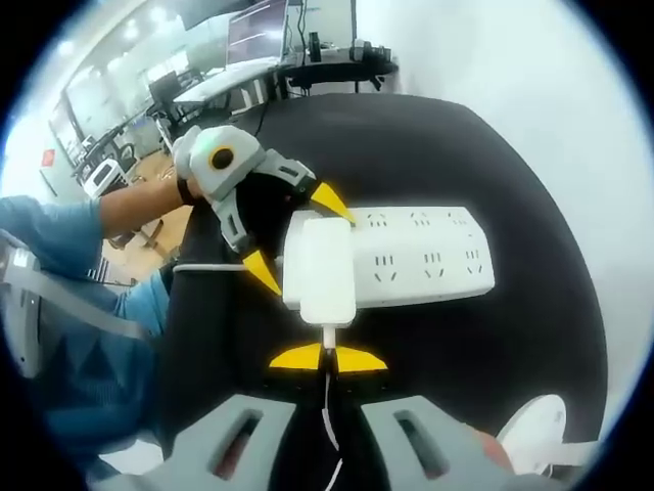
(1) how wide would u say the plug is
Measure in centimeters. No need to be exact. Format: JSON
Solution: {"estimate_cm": 3}
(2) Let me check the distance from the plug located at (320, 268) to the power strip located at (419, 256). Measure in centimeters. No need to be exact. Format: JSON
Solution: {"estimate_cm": 11}
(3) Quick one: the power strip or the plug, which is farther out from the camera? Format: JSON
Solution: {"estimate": "power strip"}
